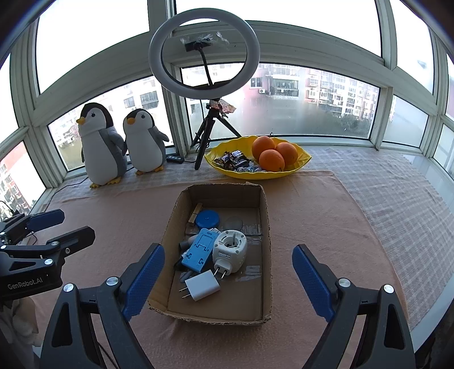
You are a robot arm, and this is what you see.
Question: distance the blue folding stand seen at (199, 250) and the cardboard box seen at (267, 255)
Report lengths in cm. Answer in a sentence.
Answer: From the blue folding stand seen at (199, 250) to the cardboard box seen at (267, 255) it is 11.2 cm.

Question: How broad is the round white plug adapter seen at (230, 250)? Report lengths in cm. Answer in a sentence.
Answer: The physical width of the round white plug adapter seen at (230, 250) comes out to 5.2 cm.

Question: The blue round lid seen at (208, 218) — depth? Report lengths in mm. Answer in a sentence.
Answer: The blue round lid seen at (208, 218) lies at roughly 355 mm from the camera.

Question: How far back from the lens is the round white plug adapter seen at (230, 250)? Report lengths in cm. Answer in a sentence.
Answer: The distance between the lens and the round white plug adapter seen at (230, 250) is 26.2 cm.

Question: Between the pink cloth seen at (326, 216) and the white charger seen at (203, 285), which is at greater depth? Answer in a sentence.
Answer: Of the pink cloth seen at (326, 216) and the white charger seen at (203, 285), the camera is farther from the pink cloth.

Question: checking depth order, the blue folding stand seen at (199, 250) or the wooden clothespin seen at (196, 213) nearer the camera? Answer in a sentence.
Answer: Between the wooden clothespin seen at (196, 213) and the blue folding stand seen at (199, 250), the nearer to the camera turns out to be the blue folding stand.

